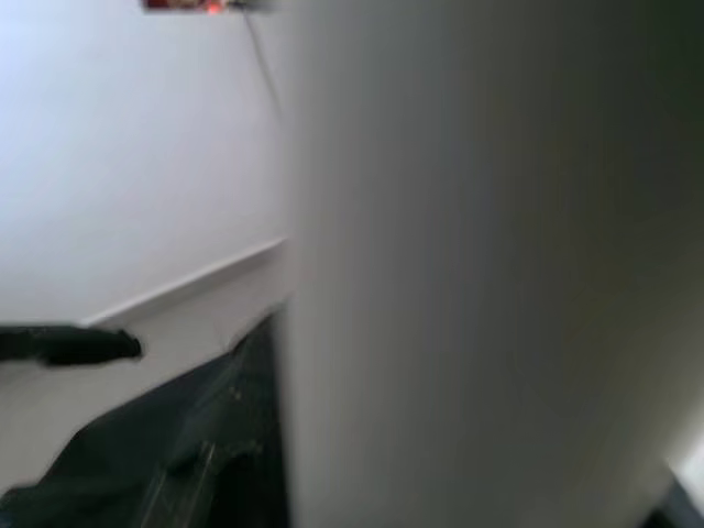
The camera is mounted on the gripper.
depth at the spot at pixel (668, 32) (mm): 98
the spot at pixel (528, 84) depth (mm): 109
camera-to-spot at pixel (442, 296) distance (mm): 123
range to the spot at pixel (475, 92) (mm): 117
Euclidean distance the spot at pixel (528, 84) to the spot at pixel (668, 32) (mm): 29
